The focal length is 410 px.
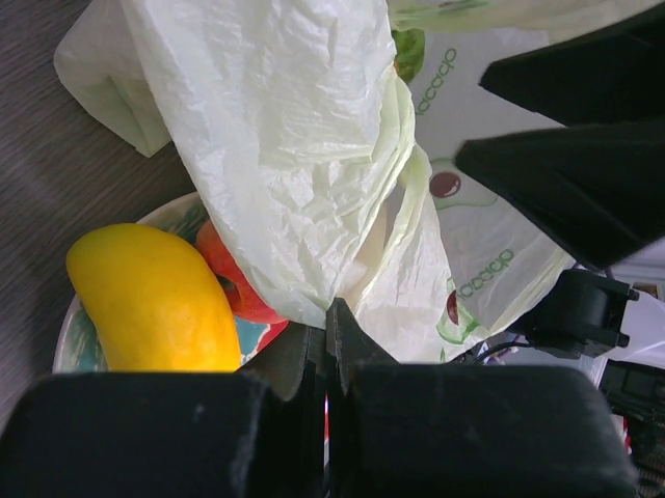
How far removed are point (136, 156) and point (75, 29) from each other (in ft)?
0.221

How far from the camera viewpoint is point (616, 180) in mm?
154

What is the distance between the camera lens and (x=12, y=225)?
0.199 metres

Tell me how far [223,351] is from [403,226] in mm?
115

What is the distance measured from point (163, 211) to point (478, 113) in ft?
0.718

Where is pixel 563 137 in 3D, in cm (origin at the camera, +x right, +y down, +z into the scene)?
(8.8, -4.4, 15.5)

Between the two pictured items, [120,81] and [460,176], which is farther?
[460,176]

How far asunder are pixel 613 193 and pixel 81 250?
0.717 feet

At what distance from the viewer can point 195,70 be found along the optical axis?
0.342 ft

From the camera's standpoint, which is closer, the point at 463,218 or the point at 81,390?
the point at 81,390

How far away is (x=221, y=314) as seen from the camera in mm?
211

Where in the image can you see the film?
[301, 156]

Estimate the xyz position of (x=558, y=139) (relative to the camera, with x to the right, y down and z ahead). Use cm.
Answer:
(8.6, -4.3, 15.5)

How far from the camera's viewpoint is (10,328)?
0.663ft

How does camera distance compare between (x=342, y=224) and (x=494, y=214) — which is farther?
(x=494, y=214)

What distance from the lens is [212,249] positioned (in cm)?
21.6

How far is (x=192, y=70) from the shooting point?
4.08 inches

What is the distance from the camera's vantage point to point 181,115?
104 mm
